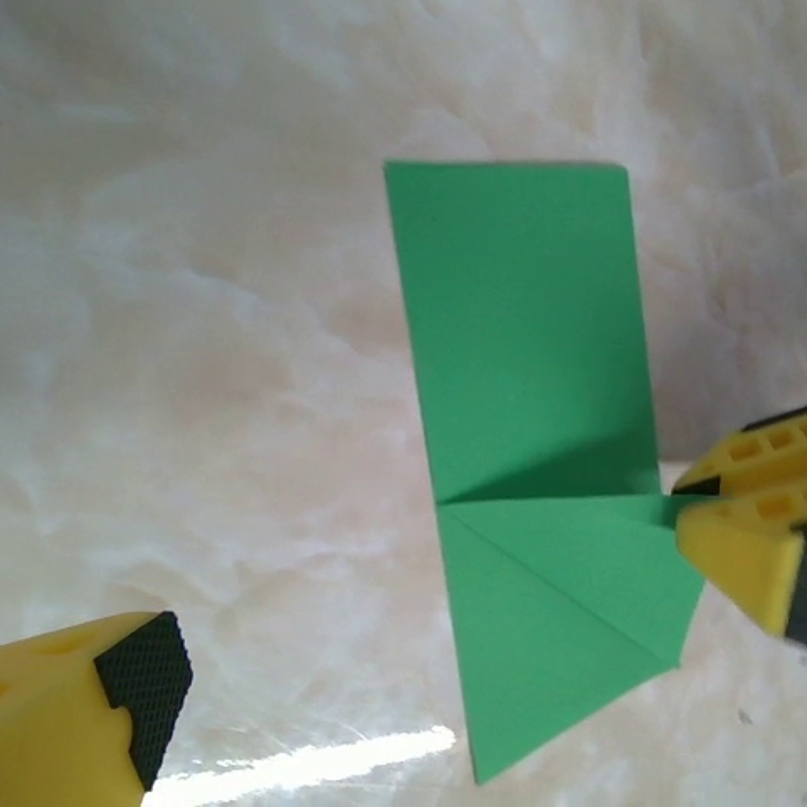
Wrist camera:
how long the paper near 572,589 is, in inches? Looks like 7.5in.
How far does the paper near 572,589 lie from the point of view of this shot, in inches? Somewhere near 8.9in.
